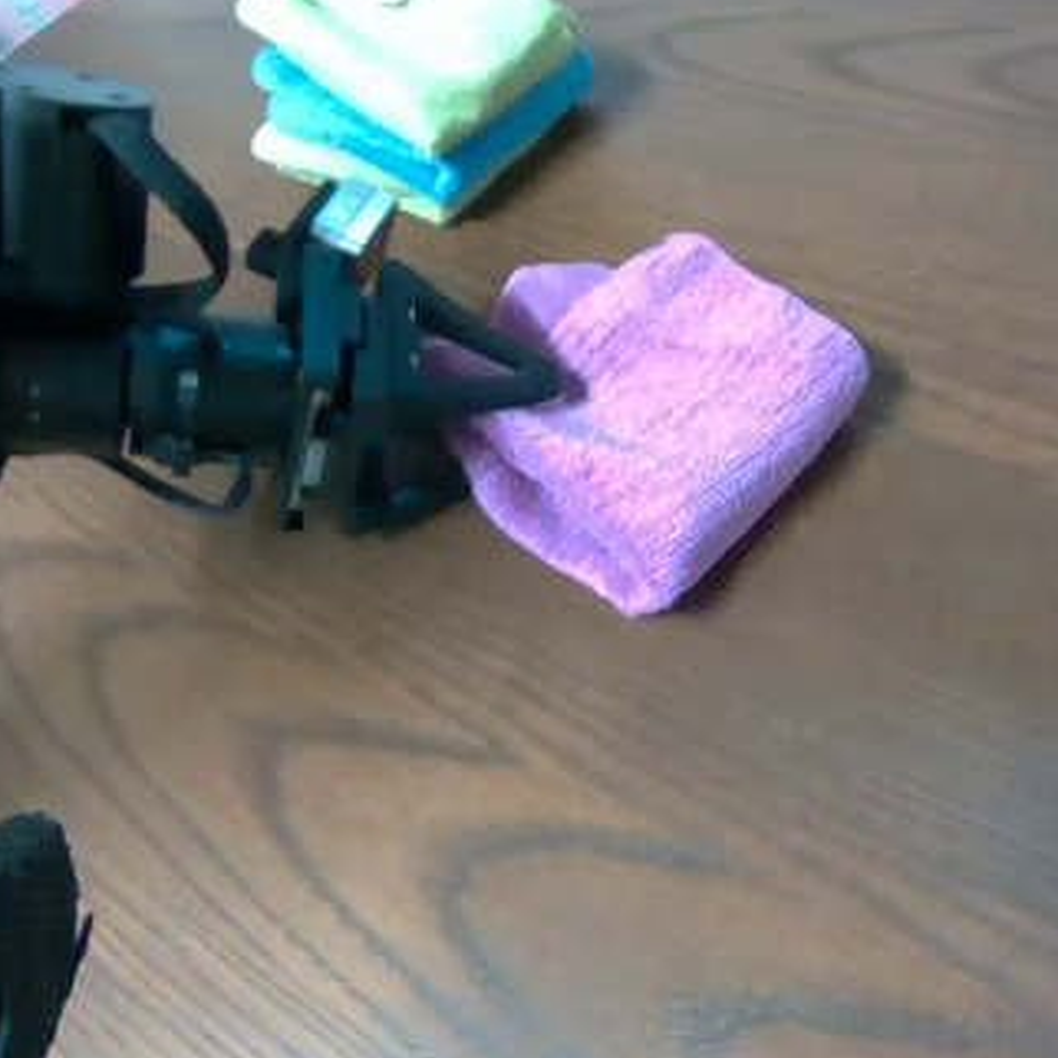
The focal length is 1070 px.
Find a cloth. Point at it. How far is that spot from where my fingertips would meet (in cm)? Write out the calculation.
Where the fingertips would meet: at (581, 909), depth ≈ 9.5 cm
Cloth: at (627, 476), depth ≈ 38.9 cm
Forward = object depth - fingertip depth = 38.9 - 9.5 = 29.4 cm
Right of the fingertips ≈ 1.6 cm
Down from the fingertips ≈ -4.9 cm
Distance = √(forward² + right² + down²) = √(29.4² + 1.6² + (-4.9)²) = 29.8 cm
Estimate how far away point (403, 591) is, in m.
0.433
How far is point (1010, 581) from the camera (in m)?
0.366
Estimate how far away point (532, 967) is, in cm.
32.9
